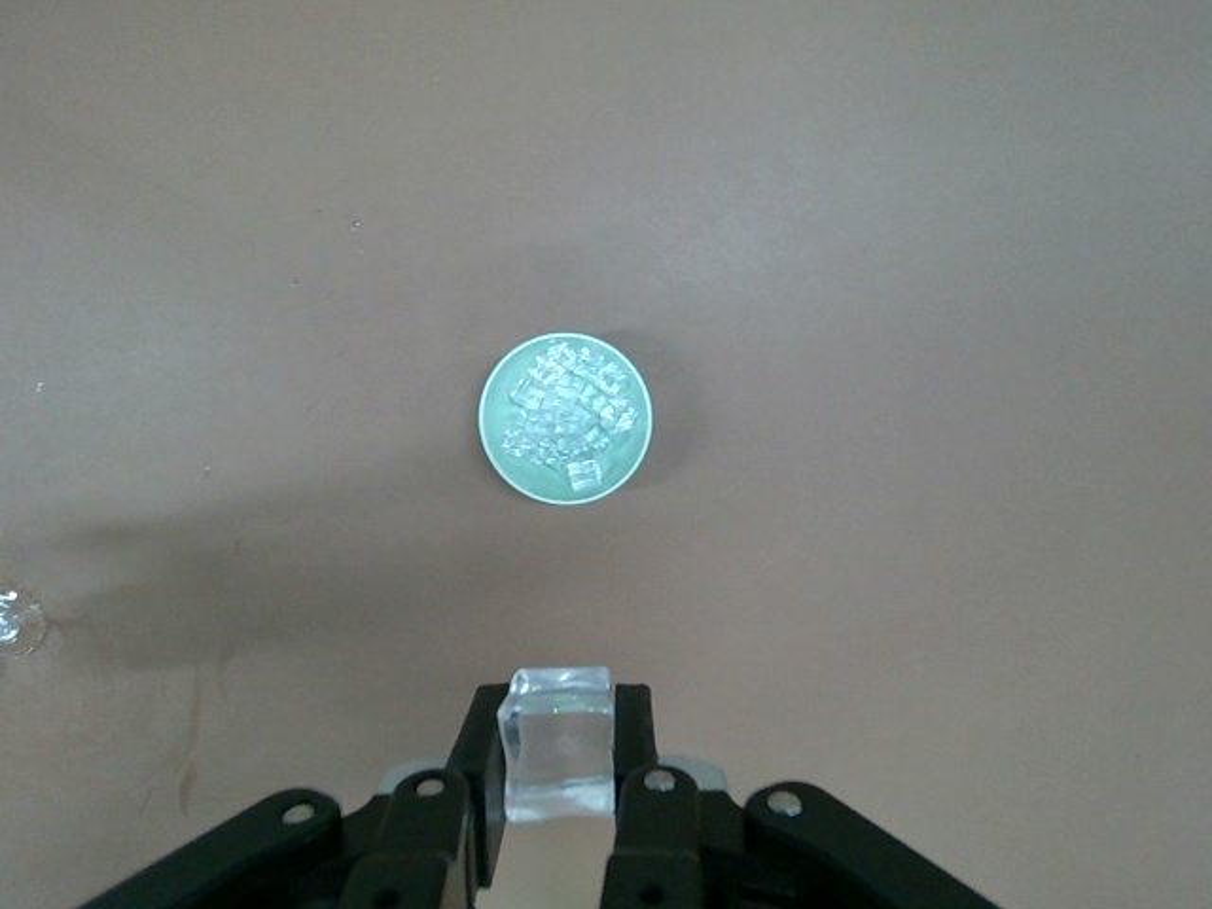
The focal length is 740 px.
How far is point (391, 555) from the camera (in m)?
0.642
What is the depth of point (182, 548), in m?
0.648
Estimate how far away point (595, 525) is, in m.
0.631
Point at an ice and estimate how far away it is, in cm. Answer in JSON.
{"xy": [557, 745], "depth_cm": 14.3}
